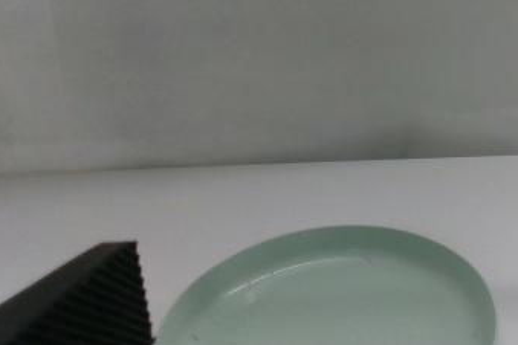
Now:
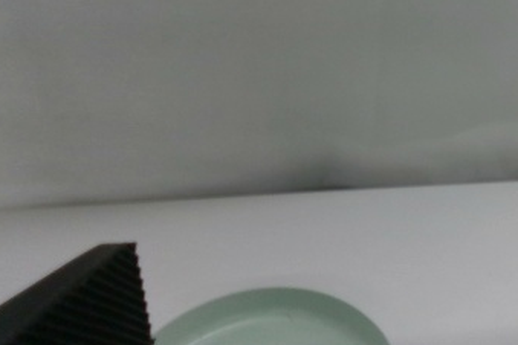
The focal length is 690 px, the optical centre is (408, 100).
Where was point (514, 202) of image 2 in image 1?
out of view
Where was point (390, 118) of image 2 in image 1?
[477, 80]
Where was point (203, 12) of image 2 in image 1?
out of view
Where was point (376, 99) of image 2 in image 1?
[463, 59]
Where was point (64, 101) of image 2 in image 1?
[149, 52]
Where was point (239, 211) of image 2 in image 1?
[318, 173]
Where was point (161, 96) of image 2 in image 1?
[243, 49]
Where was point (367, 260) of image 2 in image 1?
[455, 215]
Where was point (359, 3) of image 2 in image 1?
out of view
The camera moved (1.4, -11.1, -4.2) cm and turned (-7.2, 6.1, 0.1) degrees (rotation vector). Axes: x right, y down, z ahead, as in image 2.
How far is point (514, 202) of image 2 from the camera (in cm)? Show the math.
Same point in image 1: out of view, so can't triangulate
Estimated depth ~ 64.0 cm
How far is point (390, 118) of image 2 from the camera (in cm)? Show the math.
Same point in image 1: (477, 80)
Lens distortion: small
With the camera's turn undone = (477, 80) rotated by (7.2, -6.1, -0.1) degrees = (403, -7)
Parallax in y = -7 - 118 = -125 px
Pixels from centre = -7 - 100 = -107 px
Depth = (focal length * move down - pixels from centre * move ahead) / parallax = (690 * (-11.1) - (-107) * (-4.2)) / (-125) = (-7659 - 449.4) / (-125) = -8108.4 / (-125) = 64.9 cm
